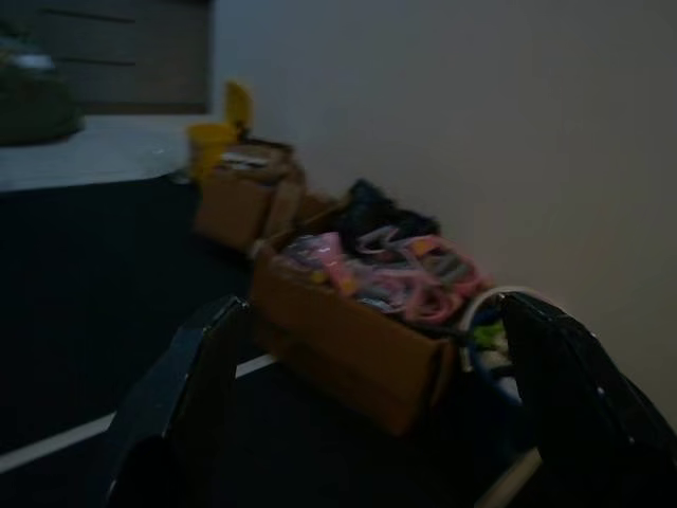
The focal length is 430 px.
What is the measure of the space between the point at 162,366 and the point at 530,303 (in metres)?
0.082

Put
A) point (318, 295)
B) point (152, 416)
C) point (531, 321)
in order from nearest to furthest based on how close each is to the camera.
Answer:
point (152, 416) < point (531, 321) < point (318, 295)

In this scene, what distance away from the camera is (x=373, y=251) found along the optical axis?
106.9 cm

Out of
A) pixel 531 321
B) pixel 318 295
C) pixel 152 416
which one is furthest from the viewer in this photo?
pixel 318 295

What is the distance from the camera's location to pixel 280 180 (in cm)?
143.1

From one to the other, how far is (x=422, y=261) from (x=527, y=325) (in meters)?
0.930

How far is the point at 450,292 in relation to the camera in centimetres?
98.6

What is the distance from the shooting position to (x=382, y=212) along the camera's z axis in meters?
1.176

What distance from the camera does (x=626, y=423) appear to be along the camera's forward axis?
0.068 m

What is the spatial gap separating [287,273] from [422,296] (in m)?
0.303

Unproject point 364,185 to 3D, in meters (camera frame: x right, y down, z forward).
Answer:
(0.058, -0.184, 1.221)

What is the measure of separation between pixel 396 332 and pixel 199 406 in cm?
83.5

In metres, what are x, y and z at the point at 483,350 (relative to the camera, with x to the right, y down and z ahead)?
(0.300, 0.213, 0.927)

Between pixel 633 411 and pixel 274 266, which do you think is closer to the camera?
pixel 633 411

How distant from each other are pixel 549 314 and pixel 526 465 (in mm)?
1059

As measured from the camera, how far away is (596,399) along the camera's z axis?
0.072 meters

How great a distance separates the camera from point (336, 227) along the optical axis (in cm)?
116.3

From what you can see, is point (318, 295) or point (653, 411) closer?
point (653, 411)

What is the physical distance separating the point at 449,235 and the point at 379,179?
28.6cm

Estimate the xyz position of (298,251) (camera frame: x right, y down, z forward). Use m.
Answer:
(-0.099, 0.000, 0.960)

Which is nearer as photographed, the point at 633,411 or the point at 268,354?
the point at 633,411

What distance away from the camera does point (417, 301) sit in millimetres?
945

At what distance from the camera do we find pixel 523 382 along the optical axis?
0.324 feet
